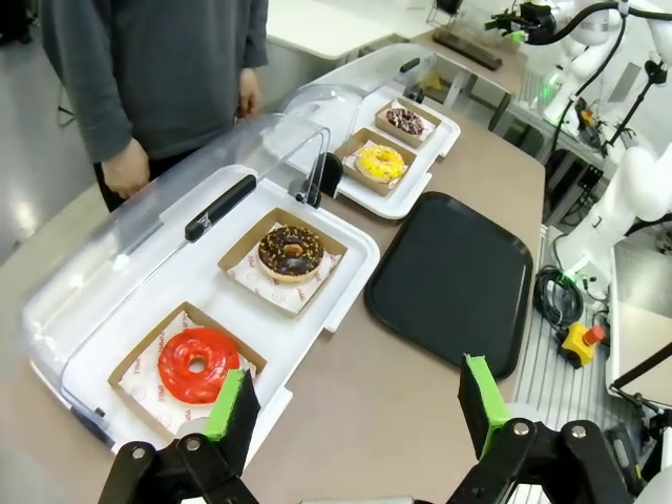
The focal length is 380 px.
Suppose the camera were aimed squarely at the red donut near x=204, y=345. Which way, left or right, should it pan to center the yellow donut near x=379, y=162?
right
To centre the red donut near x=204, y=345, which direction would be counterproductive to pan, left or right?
right
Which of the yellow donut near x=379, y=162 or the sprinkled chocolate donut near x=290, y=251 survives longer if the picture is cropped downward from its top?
the sprinkled chocolate donut
